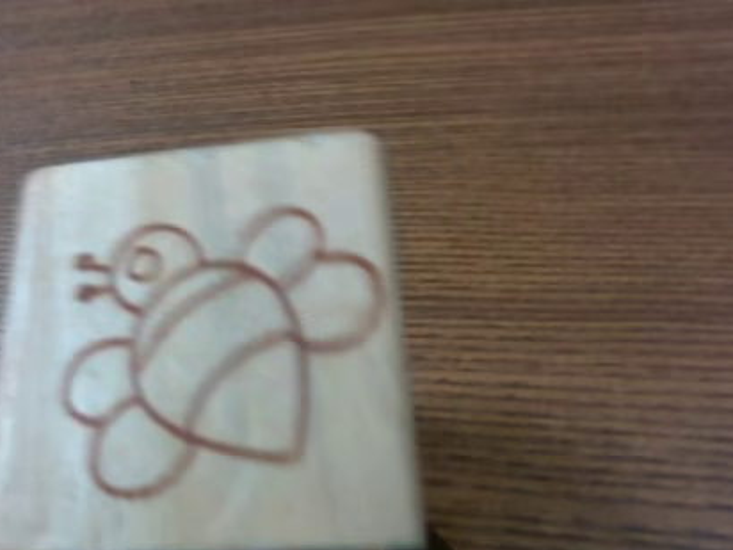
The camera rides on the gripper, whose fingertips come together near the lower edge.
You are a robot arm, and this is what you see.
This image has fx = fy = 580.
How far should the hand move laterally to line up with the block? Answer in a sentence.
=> Measured sideways from the fingers, the position of the block is 11 mm to the left.
